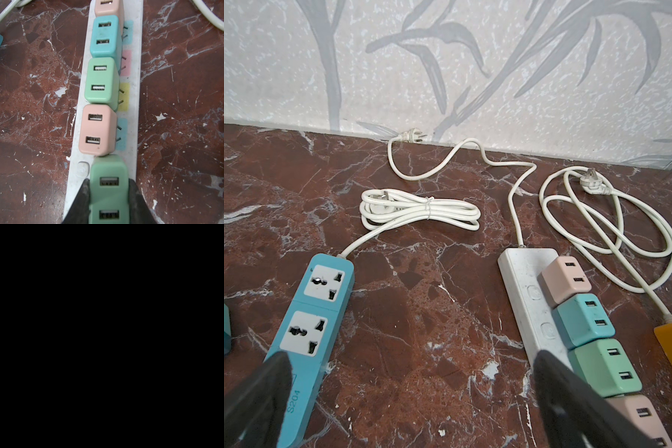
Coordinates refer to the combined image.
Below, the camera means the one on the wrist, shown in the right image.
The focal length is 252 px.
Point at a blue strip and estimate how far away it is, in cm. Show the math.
Location: (307, 372)
Edge pixels: (274, 339), (329, 360)
Span in the image = sqrt((329 - 274)^2 + (360 - 339)^2) = 59 px
Real span: about 5.4 cm
Depth = focal length * real span / span in the image = 252 * 5.4 / 59 = 23.1 cm
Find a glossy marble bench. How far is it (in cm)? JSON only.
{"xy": [422, 310], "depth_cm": 30.2}
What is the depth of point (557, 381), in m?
0.079
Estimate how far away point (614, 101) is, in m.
0.497
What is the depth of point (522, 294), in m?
0.300
